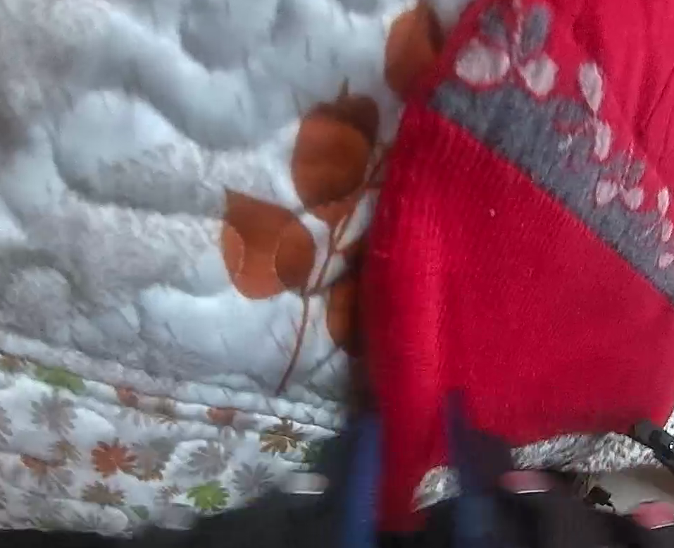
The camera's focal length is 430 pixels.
How far does the camera sit from the quilt @ [119, 77] (metres)? No need to be exact. If something is missing from the image, reply "unknown".
Approximately 0.06 m.
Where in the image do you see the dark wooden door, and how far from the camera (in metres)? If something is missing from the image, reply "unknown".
unknown
What distance separates the spot at pixel [199, 307] from the camera (metres)? No need to be exact.
Estimated at 0.09 m.
does the spot at pixel [642, 411] sit further than 0.51 m away from the lens
no
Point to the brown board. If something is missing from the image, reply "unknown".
unknown
Find a red sweater. Give the pixel, then the depth in metres. If something is missing from the image, reply "unknown".
[556, 247], 0.12 m
